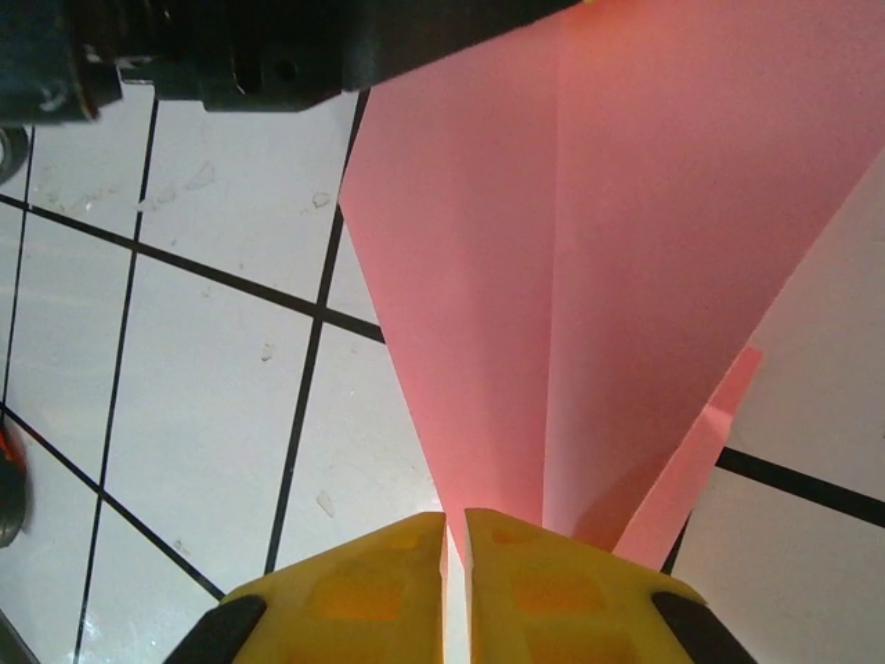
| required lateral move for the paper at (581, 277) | right |
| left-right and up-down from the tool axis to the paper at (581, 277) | 2.6 centimeters to the right, 3.4 centimeters up |
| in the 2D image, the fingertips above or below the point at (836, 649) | above |
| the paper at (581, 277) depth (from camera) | 11.2 centimeters |
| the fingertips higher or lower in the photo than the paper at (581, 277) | lower |
